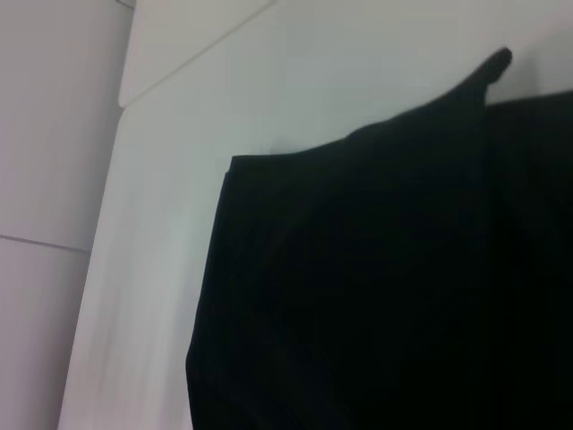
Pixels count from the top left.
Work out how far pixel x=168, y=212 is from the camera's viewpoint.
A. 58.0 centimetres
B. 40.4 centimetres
A
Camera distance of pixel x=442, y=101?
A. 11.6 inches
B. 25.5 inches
A
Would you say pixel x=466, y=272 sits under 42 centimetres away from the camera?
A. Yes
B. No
A
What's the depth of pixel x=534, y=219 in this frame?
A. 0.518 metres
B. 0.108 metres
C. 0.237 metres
C
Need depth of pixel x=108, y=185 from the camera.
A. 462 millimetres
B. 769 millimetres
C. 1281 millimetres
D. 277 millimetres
B
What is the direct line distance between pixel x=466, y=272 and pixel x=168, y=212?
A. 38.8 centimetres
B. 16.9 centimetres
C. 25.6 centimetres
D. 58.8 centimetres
A
